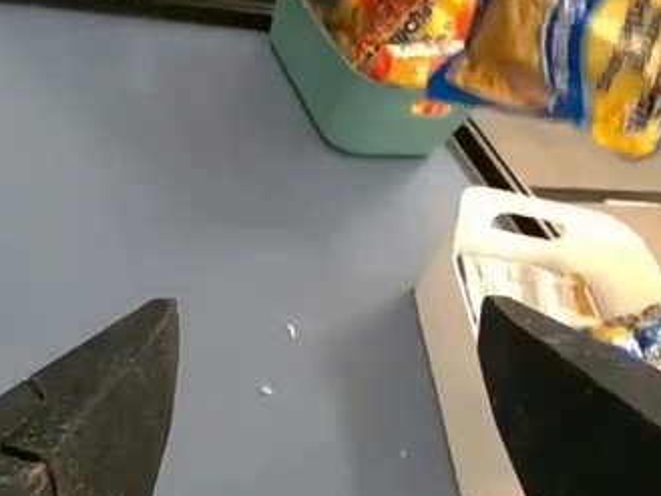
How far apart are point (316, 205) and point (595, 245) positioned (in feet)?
0.634

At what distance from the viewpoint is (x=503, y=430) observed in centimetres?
10.2

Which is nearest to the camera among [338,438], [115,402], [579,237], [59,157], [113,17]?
[115,402]

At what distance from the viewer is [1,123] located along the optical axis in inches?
16.39

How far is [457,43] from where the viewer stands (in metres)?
0.483

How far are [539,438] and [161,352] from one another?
0.173 ft

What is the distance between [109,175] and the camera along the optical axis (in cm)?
42.3

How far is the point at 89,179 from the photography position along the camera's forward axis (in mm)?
413

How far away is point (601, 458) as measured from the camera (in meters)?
0.078

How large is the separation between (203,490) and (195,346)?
8.0 cm

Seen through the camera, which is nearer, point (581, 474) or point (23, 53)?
point (581, 474)

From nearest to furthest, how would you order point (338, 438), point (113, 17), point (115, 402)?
point (115, 402) → point (338, 438) → point (113, 17)

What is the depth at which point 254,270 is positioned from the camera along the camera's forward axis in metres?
0.416

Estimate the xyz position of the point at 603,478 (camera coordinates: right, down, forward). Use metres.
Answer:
(0.031, 0.026, 0.078)

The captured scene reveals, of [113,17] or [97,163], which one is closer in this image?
[97,163]

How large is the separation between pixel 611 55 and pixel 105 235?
0.936ft

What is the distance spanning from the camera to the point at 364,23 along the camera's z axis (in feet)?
1.683

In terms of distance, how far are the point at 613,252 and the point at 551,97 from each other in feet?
0.603

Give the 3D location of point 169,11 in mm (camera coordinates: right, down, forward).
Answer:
(-144, -212, 572)

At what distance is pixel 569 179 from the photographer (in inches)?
94.66

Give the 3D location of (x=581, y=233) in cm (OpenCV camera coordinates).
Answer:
(16.8, -1.0, 45.6)

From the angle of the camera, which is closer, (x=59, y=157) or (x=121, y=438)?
(x=121, y=438)

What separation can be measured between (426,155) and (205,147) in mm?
195
